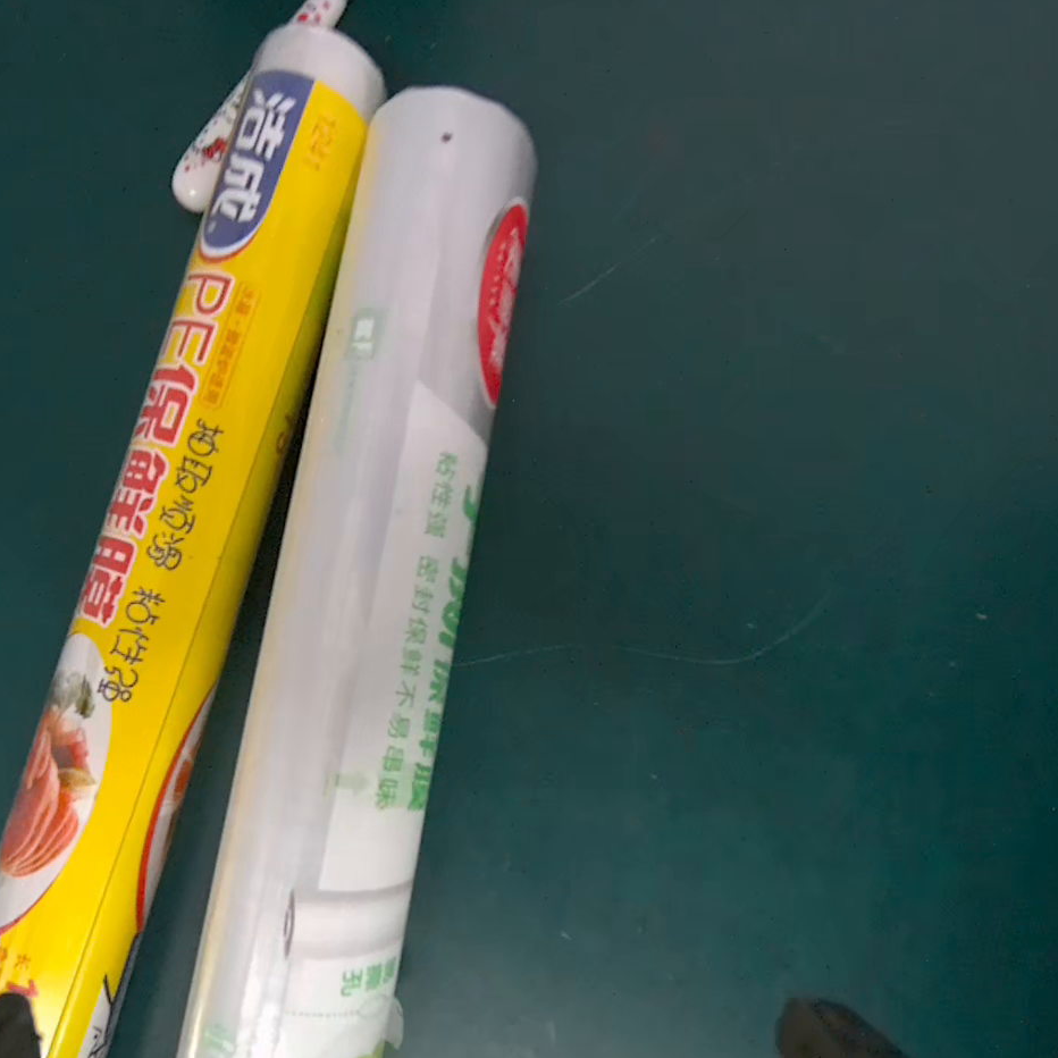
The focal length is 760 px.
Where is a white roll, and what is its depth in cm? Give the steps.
Pixel: (297, 963)
Edges: (253, 694), (439, 732)
Size in the image = √((439 - 253)² + (732 - 694)²) = 190 px
Actual size ≈ 4.5 cm
Depth = focal length × actual size / size in the image = 760 × 4.5 / 190 = 18.0 cm
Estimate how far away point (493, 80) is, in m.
0.24
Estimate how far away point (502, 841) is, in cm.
20.9
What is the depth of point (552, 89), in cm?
23.7
